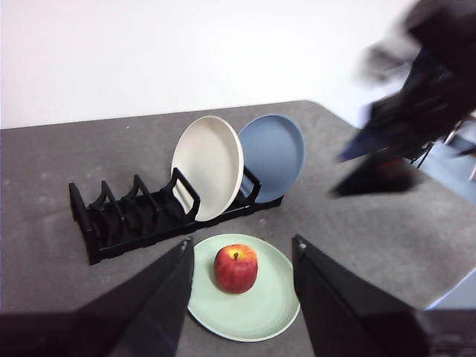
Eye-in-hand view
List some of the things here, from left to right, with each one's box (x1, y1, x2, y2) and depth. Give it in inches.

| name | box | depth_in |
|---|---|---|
| black dish rack | [69, 167, 283, 265] | 22.8 |
| white plate | [172, 116, 244, 222] | 26.1 |
| light green plate | [188, 234, 300, 342] | 20.9 |
| red apple | [214, 244, 258, 294] | 20.5 |
| blue plate | [239, 114, 305, 203] | 28.4 |

